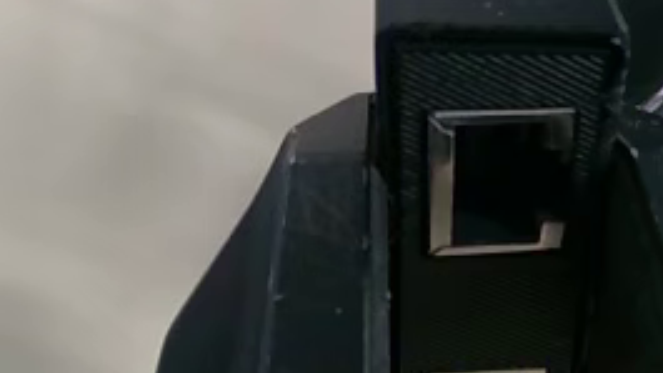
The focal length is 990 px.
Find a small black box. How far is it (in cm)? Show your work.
Location: (499, 56)
Edges: (381, 172), (601, 172)
Apparent span = 601 - 381 = 220 px
Physical span ~ 1.8 cm
Depth = focal length * physical span / apparent span = 990 * 1.8 / 220 = 8.1 cm
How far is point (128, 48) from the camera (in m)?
0.29
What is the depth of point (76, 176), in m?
0.24
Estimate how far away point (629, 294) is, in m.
0.07
